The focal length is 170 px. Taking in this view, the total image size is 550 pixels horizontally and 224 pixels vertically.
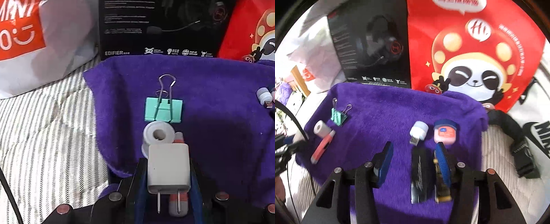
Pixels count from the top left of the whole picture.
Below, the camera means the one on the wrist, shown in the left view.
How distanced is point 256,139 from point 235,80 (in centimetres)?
10.9

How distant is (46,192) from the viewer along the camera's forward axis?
0.15 meters

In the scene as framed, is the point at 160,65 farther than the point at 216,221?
Yes

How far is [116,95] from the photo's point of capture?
0.19 metres

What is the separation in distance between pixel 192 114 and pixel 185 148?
0.368 feet

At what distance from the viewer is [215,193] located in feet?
0.24

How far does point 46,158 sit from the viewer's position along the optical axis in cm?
17.2

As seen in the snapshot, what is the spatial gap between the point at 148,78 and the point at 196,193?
176mm

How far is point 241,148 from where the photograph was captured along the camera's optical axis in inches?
7.01

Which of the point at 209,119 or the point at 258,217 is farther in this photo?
the point at 209,119

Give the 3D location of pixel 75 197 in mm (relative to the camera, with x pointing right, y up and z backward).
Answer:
(-64, -81, -148)

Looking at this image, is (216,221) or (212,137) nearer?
(216,221)

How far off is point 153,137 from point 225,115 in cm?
11.8

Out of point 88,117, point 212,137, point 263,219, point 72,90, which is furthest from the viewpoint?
point 72,90

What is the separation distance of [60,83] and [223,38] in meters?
0.28

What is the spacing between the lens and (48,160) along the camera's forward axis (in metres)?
0.17

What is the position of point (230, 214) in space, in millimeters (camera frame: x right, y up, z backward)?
(37, -44, -57)

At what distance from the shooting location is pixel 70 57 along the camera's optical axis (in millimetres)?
234

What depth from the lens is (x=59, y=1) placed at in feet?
0.48

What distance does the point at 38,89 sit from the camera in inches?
9.51

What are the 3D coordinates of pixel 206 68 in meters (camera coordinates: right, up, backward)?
(0.101, 0.066, -0.238)

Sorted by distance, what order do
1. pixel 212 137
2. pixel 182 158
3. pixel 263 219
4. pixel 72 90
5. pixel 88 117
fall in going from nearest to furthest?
pixel 263 219, pixel 182 158, pixel 212 137, pixel 88 117, pixel 72 90

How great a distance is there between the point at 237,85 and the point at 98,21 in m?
0.24
